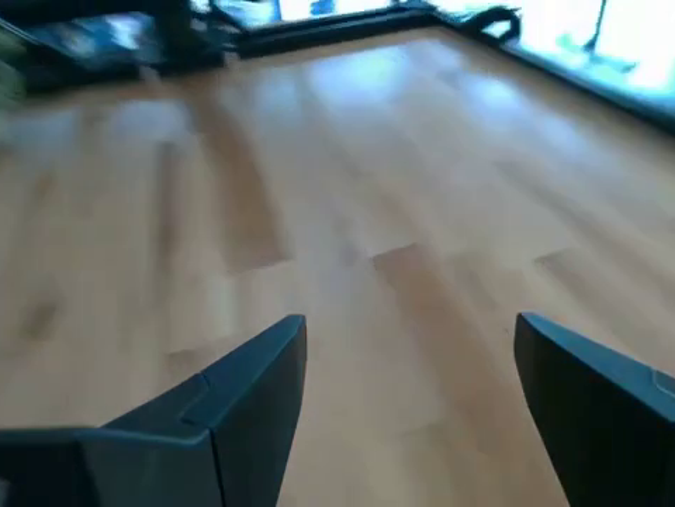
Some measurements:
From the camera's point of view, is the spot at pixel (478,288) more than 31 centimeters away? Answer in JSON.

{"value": false}

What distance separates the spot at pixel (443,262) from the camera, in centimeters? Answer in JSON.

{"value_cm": 26.5}

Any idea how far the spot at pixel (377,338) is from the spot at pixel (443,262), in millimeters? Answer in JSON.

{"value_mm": 68}

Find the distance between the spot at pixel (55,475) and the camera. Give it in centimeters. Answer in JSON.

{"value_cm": 3.7}

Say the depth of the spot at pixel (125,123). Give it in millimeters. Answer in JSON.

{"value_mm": 488}

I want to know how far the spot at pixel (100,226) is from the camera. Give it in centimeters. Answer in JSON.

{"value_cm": 33.9}

